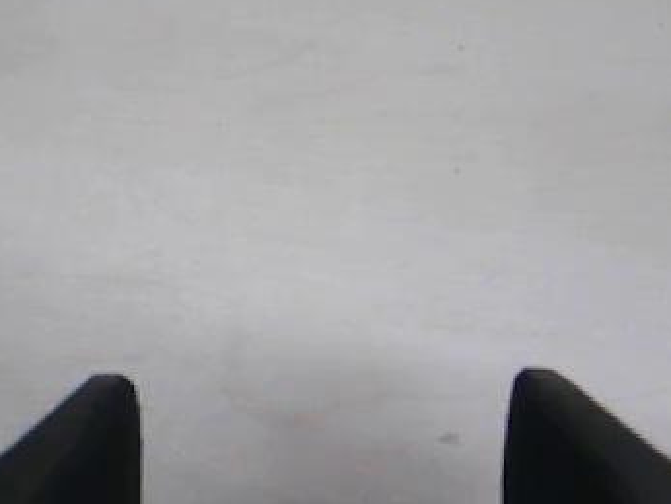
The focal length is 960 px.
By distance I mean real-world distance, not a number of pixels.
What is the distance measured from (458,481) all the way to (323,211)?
0.067m

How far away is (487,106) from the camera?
22.5cm

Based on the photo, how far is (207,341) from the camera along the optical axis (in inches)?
8.52

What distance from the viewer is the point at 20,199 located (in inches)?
8.71

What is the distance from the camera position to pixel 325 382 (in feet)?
0.706

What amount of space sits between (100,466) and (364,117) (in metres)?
0.140

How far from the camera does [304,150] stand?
0.732 ft

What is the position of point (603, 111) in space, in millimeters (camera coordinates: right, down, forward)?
(62, -32, 225)

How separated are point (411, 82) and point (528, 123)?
2.9 cm

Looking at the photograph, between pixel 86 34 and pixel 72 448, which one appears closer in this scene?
pixel 72 448

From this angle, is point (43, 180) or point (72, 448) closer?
point (72, 448)

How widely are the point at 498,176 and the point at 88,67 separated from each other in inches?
3.95

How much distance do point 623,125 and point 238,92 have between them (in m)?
0.090

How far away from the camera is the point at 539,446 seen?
0.106 metres

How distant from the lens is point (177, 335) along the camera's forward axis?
217 millimetres

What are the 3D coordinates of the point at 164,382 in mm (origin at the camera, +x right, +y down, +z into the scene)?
(-38, 29, 215)

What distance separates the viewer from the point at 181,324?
0.712 ft

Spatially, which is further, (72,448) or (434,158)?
(434,158)

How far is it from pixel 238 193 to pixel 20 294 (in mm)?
55

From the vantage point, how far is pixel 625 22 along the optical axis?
22.8 centimetres

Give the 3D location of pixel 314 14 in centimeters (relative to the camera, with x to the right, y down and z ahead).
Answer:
(-0.5, -5.7, 22.8)
